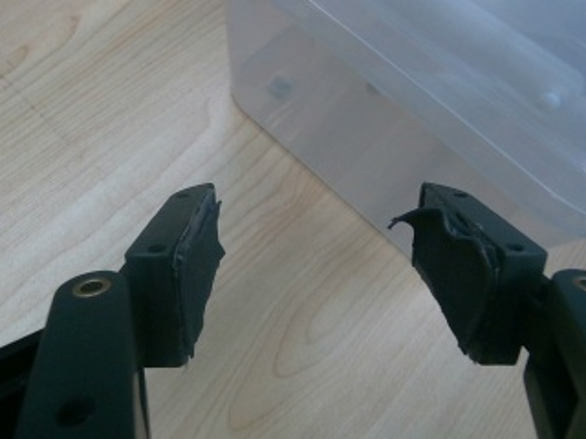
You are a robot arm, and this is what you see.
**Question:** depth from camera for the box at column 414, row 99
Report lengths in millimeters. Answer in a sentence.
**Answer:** In camera coordinates, the box at column 414, row 99 has a depth of 123 millimeters.

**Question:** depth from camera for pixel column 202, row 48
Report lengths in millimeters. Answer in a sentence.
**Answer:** In camera coordinates, pixel column 202, row 48 has a depth of 235 millimeters.

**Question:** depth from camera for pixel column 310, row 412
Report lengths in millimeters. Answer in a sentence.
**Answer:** In camera coordinates, pixel column 310, row 412 has a depth of 177 millimeters.

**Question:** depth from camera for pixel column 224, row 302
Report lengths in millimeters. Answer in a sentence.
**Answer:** In camera coordinates, pixel column 224, row 302 has a depth of 189 millimeters.

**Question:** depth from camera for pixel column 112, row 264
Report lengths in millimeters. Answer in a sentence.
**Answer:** In camera coordinates, pixel column 112, row 264 has a depth of 189 millimeters.

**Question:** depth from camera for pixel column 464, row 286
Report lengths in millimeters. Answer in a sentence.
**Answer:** In camera coordinates, pixel column 464, row 286 has a depth of 87 millimeters.

